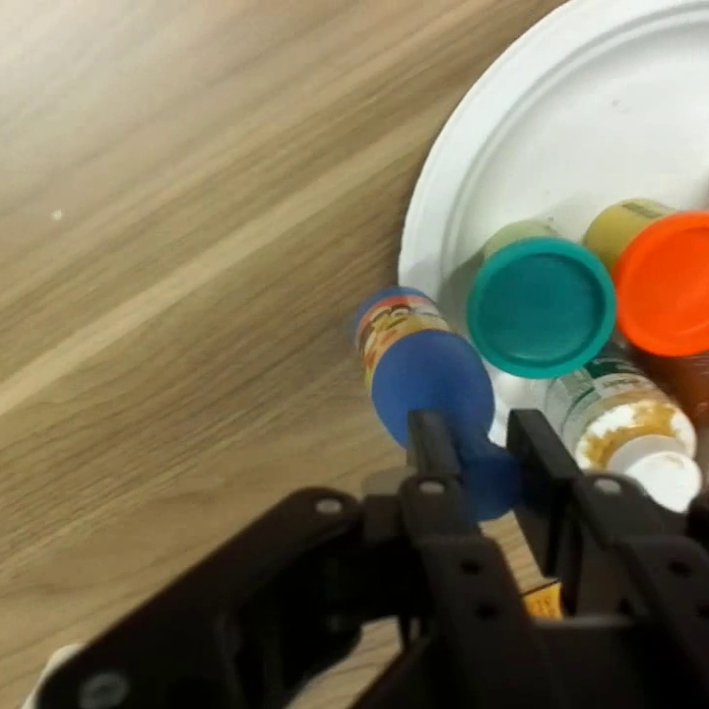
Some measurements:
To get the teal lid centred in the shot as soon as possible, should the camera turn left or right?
Right.
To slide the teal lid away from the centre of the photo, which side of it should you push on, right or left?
Left.
